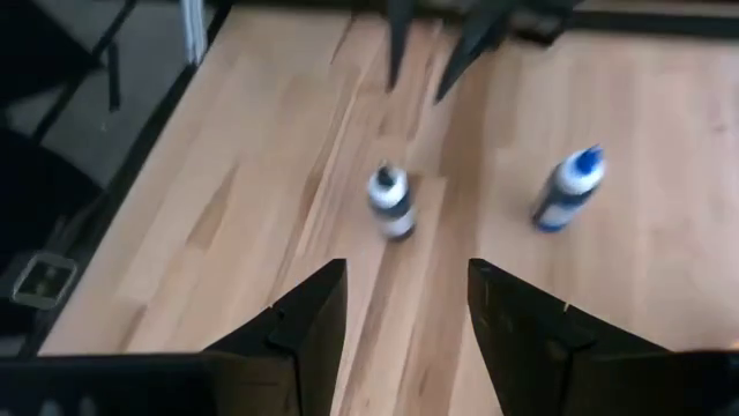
Measured at the fingertips, my distance to the blue-labelled bottle near 575,177 is 21.2 centimetres.
To line the gripper up with the black-capped food coloring bottle near 388,190, it needs to move 0.1 centimetres to the left.
